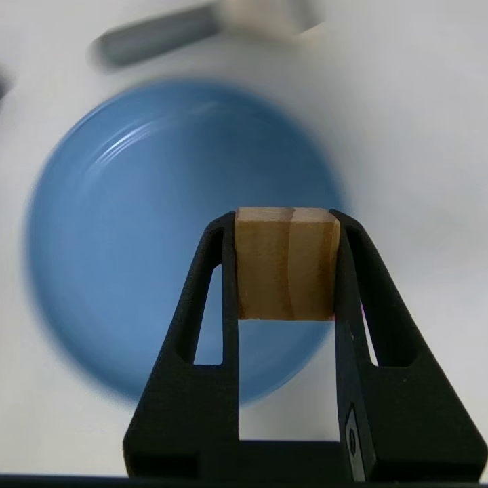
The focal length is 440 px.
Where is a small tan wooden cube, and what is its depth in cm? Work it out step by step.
Location: (286, 263)
Endpoints: (286, 320), (287, 208)
Size in the image = sqrt((287 - 286)**2 + (320 - 208)**2) = 112 px
Real size ~ 3.0 cm
Depth = focal length * real size / size in the image = 440 * 3.0 / 112 = 11.8 cm
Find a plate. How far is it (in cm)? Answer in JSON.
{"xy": [122, 224], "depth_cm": 28.7}
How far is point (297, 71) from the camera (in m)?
0.281
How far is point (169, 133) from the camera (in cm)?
28.4
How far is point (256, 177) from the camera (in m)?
0.278
